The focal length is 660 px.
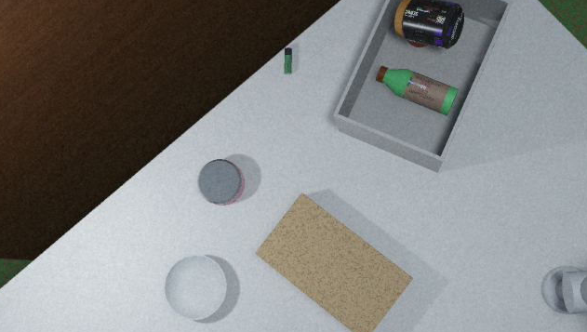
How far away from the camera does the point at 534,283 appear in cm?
114.5

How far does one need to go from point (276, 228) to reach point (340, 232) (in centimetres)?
11.6

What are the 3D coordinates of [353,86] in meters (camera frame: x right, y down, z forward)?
(0.107, -0.140, 1.167)

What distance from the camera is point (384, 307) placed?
3.747 feet

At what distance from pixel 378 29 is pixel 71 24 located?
607 millimetres

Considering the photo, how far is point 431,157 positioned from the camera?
1.099 m

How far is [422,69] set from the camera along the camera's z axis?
1.239 m

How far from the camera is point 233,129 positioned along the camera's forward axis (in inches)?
50.24

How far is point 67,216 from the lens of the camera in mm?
2023

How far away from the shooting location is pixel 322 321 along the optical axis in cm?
118.8

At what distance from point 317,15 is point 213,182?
1.025 meters

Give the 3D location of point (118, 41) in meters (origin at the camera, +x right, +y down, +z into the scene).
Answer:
(-0.385, -0.274, 1.470)

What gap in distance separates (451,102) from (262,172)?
0.371 meters

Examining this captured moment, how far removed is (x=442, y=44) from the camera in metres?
1.113

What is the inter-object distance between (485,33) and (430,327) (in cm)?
55.4

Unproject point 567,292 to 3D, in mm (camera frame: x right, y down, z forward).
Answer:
(418, 193, 988)

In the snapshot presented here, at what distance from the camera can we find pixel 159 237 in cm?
126.1

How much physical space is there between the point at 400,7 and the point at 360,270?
1.515ft
